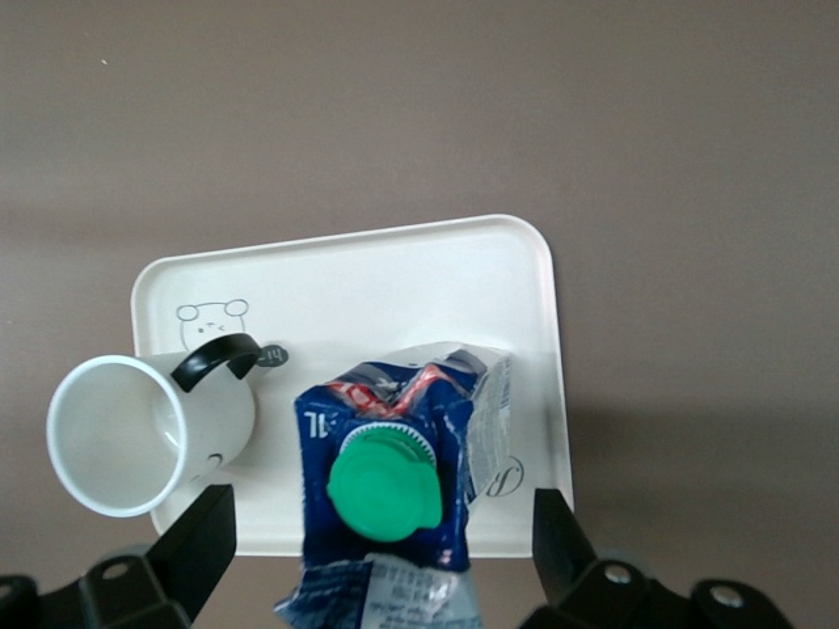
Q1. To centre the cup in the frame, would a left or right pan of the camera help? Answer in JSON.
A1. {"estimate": "left"}

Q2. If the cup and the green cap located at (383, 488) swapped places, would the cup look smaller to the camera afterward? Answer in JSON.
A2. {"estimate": "no"}

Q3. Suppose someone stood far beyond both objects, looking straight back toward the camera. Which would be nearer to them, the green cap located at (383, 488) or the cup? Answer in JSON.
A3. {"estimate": "the cup"}

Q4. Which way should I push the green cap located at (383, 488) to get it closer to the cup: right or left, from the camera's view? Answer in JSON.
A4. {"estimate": "left"}

